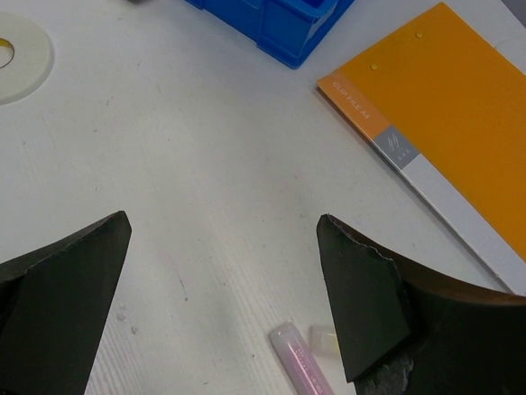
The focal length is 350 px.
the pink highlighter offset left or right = 6.3 cm right
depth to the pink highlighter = 28.7 cm
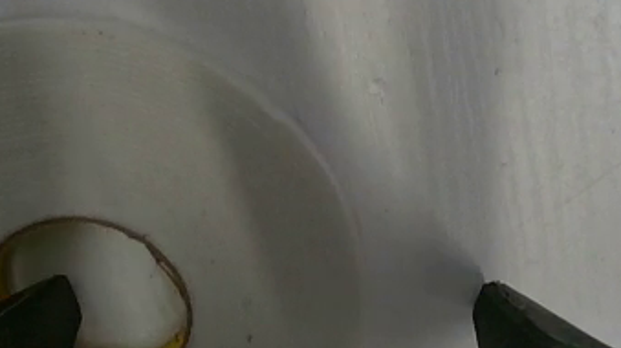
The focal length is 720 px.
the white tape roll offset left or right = 4.7 cm left
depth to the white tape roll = 13.1 cm
